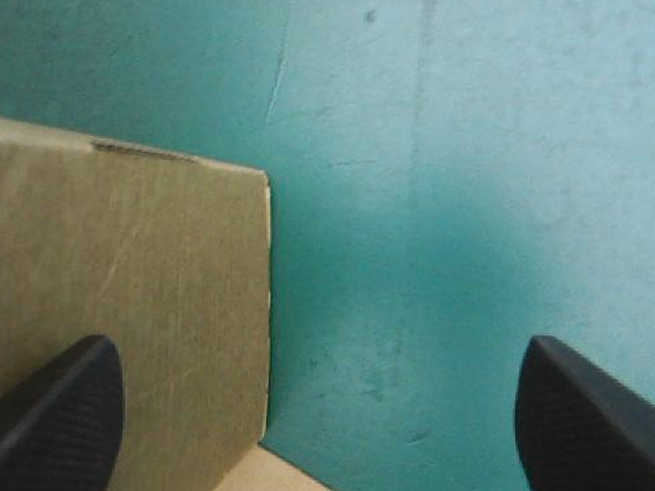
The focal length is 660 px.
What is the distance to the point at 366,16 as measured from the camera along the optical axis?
0.787 feet

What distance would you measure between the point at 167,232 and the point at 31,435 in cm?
8.0

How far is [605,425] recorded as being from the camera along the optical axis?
0.09 m

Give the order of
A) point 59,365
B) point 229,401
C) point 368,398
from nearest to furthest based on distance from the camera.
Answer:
point 59,365
point 229,401
point 368,398

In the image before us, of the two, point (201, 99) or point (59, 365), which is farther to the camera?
point (201, 99)

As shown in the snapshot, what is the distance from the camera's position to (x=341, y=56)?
0.796 ft

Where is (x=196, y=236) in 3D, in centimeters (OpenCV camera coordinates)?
(-3.6, -0.3, 18.0)

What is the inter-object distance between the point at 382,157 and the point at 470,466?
117 mm

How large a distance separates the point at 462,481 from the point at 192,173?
0.501 ft

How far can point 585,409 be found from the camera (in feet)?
0.32

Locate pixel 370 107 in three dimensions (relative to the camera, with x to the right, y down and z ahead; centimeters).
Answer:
(1.6, -5.1, 24.2)

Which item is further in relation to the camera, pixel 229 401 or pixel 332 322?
pixel 332 322

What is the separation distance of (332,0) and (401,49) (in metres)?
0.03

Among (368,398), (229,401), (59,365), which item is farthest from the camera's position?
(368,398)

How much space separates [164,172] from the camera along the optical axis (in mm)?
158

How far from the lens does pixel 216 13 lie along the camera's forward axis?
249 millimetres

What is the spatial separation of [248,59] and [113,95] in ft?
0.19

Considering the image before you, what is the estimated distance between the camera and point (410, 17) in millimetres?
237

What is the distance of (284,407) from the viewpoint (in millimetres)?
257

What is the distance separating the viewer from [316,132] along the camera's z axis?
24.7 centimetres

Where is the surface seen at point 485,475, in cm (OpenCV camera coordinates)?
(5.7, 8.3, 24.5)

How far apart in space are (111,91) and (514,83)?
155 mm
